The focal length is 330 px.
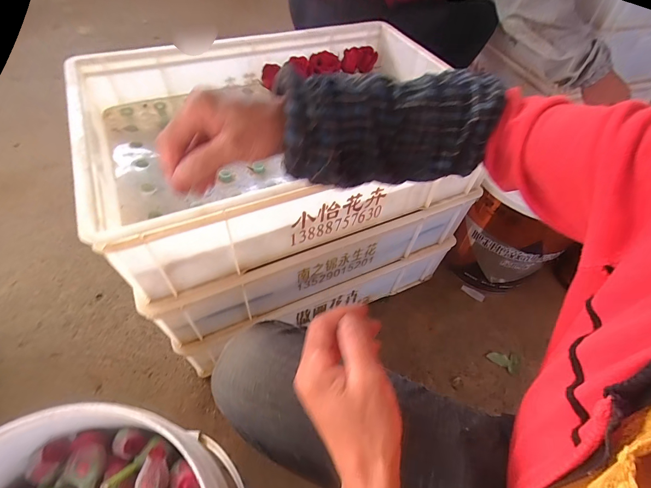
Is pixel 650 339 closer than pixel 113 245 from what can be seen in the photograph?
Yes

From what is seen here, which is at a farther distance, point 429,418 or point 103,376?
point 103,376

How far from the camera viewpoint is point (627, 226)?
234mm

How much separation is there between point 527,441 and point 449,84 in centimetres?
29.6

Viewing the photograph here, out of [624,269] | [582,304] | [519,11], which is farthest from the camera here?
[519,11]

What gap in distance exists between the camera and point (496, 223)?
741mm

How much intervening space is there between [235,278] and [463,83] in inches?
14.94

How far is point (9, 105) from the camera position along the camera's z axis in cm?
132.8

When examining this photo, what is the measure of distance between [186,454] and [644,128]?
0.453 m

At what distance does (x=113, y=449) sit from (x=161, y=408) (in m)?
0.333

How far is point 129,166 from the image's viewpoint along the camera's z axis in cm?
49.8

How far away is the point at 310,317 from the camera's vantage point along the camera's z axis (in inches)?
29.25

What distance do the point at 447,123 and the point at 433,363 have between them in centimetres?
60.5

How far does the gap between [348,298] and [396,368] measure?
18.7 cm

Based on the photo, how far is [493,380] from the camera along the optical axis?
745mm

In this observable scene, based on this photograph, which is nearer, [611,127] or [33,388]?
[611,127]

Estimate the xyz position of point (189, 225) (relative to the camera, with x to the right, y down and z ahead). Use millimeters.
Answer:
(-154, -21, 377)

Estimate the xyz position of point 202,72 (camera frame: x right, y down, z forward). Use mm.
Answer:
(-241, -335, 652)

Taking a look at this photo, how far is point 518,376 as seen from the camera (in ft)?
2.489

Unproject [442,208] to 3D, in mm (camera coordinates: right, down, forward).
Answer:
(218, -67, 621)

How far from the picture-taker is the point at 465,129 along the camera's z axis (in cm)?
31.2

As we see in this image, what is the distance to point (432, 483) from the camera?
0.314 m

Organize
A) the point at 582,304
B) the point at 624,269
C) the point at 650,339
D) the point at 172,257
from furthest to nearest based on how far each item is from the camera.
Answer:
the point at 172,257 → the point at 582,304 → the point at 624,269 → the point at 650,339
